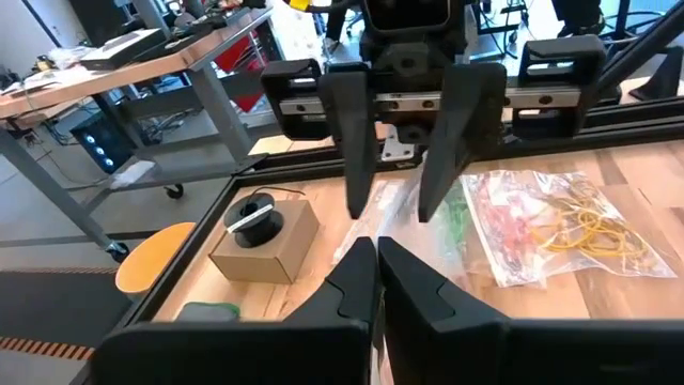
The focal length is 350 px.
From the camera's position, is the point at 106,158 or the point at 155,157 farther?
the point at 106,158

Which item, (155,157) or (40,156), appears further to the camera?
(40,156)

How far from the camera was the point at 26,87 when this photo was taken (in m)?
1.289

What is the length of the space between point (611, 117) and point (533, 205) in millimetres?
206

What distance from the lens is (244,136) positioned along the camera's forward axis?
128.2 centimetres

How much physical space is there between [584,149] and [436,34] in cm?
38.7

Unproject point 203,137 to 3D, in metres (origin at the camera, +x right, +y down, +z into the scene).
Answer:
(-0.826, -0.340, 2.025)

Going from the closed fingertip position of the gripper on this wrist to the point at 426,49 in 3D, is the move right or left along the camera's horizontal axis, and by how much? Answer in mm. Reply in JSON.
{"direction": "right", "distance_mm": 36}

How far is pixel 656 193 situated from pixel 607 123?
0.140 m

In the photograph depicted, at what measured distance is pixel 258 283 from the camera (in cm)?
44.7

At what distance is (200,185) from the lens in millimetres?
2504

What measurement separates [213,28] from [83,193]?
2.582 metres

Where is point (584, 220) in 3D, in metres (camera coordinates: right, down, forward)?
(0.260, 0.027, 0.371)

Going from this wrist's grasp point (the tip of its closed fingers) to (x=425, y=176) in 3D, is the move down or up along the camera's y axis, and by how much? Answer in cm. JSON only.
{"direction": "up", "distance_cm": 2.7}

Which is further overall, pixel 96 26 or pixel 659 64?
pixel 96 26

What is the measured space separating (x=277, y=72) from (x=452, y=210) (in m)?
0.295

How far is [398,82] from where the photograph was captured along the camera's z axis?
0.203m

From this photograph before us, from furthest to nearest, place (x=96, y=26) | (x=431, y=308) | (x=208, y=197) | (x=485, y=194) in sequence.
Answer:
(x=96, y=26) > (x=208, y=197) > (x=485, y=194) > (x=431, y=308)

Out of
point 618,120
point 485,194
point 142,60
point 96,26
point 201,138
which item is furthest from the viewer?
point 96,26

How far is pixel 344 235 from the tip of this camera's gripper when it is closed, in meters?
0.363

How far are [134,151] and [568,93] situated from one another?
99.95 inches

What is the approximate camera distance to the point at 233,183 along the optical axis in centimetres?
64.1

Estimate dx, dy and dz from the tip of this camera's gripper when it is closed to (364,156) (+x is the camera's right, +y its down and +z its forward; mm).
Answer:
(0, -38, 61)

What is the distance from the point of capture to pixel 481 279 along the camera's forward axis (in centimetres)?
35.8

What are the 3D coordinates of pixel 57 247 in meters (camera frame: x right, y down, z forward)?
(-2.026, 0.368, 2.415)

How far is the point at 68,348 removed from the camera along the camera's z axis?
5.280 ft

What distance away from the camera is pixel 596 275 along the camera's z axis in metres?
0.326
